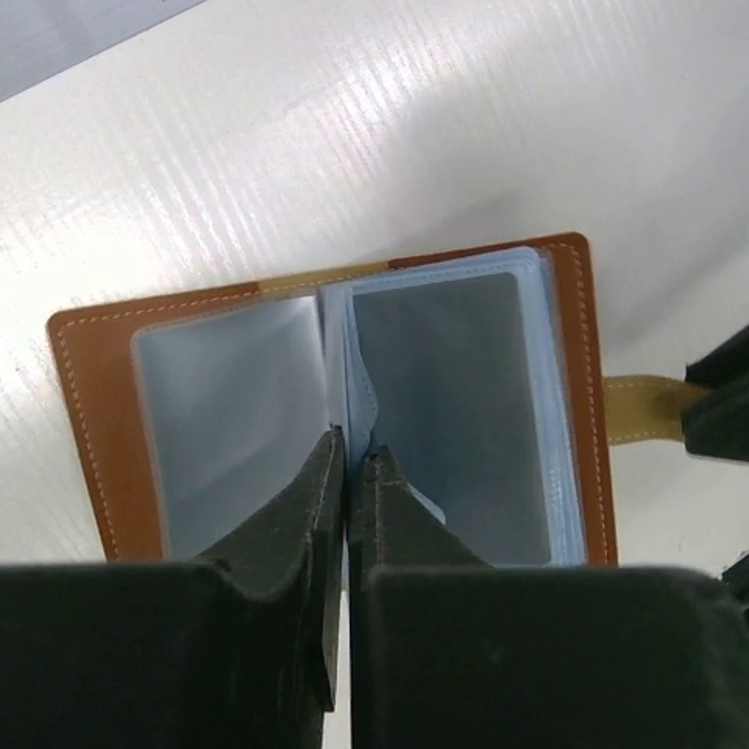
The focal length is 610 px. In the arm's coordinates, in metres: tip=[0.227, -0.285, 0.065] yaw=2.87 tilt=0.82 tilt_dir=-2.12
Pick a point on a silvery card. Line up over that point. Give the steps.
Silvery card: pixel (46, 38)
Spot straight below the gripper: (327, 426)
Gap right in the image ≈ -0.076 m
Gap up in the image ≈ 0.109 m
Image right, in the arm's axes = (cos(yaw), sin(yaw)) = (cos(2.87), sin(2.87)) = (-0.963, 0.268)
Image up, in the arm's axes = (-sin(yaw), cos(yaw)) = (-0.268, -0.963)
Move = gap right × image right + gap up × image up = -0.076 × (-0.963, 0.268) + 0.109 × (-0.268, -0.963) = (0.044, -0.125) m
New position = tip + move = (0.227, -0.285) + (0.044, -0.125) = (0.271, -0.410) m
Distance to move = √(0.044² + (-0.125)²) = 0.133 m
Lined up before the move (within 0.02 m)? 0.133 ≥ 0.02, so no
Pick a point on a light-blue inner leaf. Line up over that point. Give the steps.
Light-blue inner leaf: pixel (359, 376)
Spot straight below the gripper: (327, 426)
Gap right in the image ≈ 0.000 m
Gap up in the image ≈ 0.020 m
Image right, in the arm's axes = (cos(yaw), sin(yaw)) = (cos(2.87), sin(2.87)) = (-0.963, 0.268)
Image up, in the arm's axes = (-sin(yaw), cos(yaw)) = (-0.268, -0.963)
Move = gap right × image right + gap up × image up = 0.000 × (-0.963, 0.268) + 0.020 × (-0.268, -0.963) = (-0.005, -0.019) m
New position = tip + move = (0.227, -0.285) + (-0.005, -0.019) = (0.222, -0.304) m
Distance to move = √((-0.005)² + (-0.019)²) = 0.01965 m
Lined up before the move (within 0.02 m)? 0.01965 < 0.02, so yes
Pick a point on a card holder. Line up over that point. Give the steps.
Card holder: pixel (450, 406)
Spot straight below the gripper: (327, 426)
Gap right in the image ≈ 0.023 m
Gap up in the image ≈ 0.012 m
Image right, in the arm's axes = (cos(yaw), sin(yaw)) = (cos(2.87), sin(2.87)) = (-0.963, 0.268)
Image up, in the arm's axes = (-sin(yaw), cos(yaw)) = (-0.268, -0.963)
Move = gap right × image right + gap up × image up = 0.023 × (-0.963, 0.268) + 0.012 × (-0.268, -0.963) = (-0.025, -0.005) m
New position = tip + move = (0.227, -0.285) + (-0.025, -0.005) = (0.202, -0.290) m
Distance to move = √((-0.025)² + (-0.005)²) = 0.025 m
Lined up before the move (within 0.02 m)? 0.025 ≥ 0.02, so no
